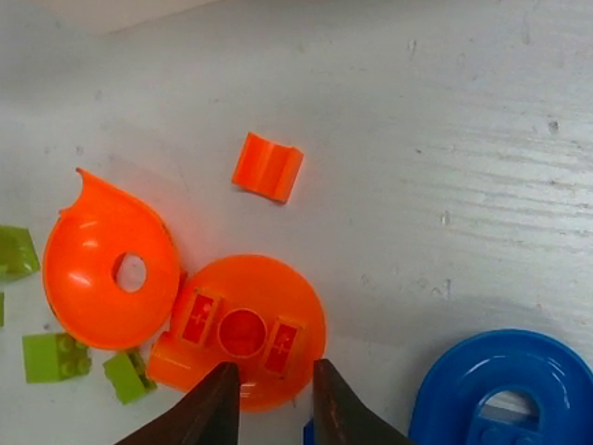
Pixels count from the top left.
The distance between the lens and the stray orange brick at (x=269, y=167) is 6 inches.
